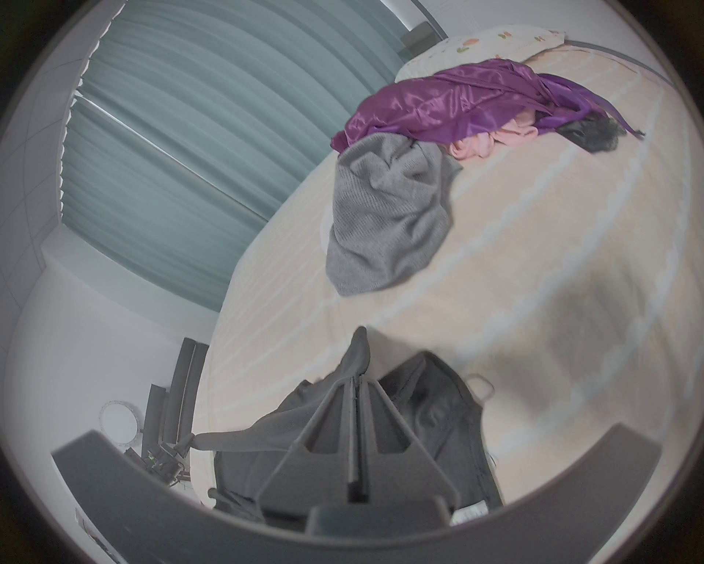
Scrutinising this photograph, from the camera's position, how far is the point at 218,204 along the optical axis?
4.288ft

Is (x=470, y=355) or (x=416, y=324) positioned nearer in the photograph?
(x=470, y=355)

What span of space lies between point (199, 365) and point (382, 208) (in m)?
2.575

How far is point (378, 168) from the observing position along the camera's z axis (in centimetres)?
18.1

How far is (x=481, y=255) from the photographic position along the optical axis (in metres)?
0.156

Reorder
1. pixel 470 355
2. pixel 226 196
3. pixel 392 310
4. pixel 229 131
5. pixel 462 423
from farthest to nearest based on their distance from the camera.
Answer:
pixel 226 196, pixel 229 131, pixel 392 310, pixel 470 355, pixel 462 423

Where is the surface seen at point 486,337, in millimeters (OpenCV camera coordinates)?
(104, 43, 124)

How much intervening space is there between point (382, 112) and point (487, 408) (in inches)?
12.63

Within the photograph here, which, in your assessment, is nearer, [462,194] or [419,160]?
[419,160]

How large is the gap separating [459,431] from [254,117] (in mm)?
1601

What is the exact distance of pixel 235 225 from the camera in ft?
4.809

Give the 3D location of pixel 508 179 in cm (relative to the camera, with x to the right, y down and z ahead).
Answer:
(17.7, -11.5, 16.0)

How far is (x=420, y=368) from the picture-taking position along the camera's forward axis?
135 millimetres

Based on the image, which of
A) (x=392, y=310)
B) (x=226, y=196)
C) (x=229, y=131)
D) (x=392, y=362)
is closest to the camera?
(x=392, y=362)

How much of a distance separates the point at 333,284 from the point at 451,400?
0.200 meters

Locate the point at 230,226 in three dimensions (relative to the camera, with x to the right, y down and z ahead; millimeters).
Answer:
(-1076, -492, 1467)

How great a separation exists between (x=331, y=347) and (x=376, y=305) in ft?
0.269

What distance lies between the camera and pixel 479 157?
202 millimetres

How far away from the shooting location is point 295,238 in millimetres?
546

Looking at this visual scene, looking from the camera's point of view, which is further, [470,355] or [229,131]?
[229,131]

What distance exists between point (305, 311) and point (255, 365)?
0.193 meters

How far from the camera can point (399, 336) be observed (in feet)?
0.586

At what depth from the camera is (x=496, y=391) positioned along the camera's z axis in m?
0.102
